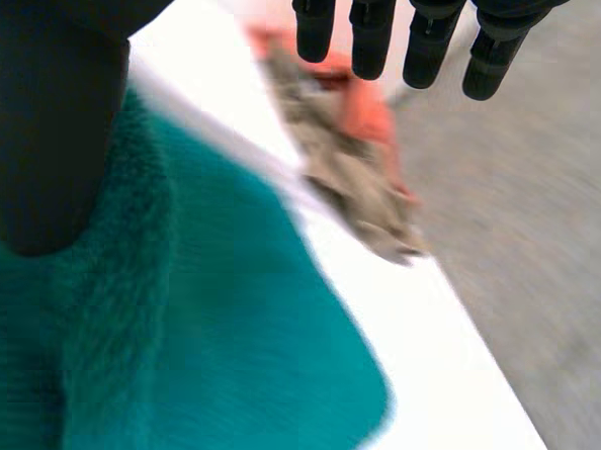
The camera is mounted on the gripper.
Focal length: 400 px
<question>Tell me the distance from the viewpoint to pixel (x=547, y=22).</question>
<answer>28.6 in</answer>
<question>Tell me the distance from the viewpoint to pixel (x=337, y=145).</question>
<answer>19.2 in</answer>
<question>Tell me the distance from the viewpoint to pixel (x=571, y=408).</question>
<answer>21.7 in</answer>
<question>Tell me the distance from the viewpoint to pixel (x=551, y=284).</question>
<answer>23.9 in</answer>
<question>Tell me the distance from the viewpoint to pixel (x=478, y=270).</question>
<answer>26.9 in</answer>
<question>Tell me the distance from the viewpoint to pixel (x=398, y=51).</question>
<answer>31.8 in</answer>
